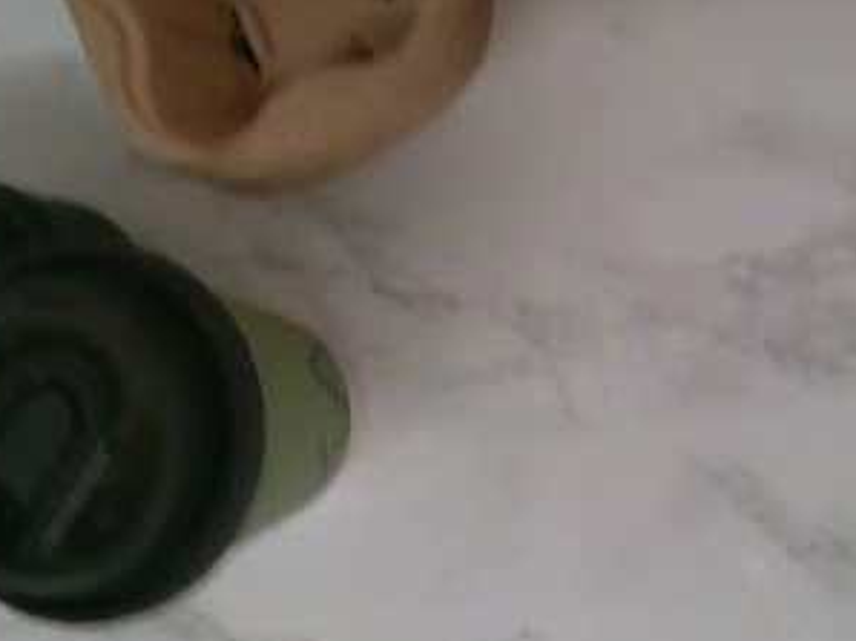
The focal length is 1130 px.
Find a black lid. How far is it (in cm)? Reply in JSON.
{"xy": [84, 455], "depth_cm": 24.3}
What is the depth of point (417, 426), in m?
0.352
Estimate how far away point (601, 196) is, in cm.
33.7
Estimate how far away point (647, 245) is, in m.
0.334
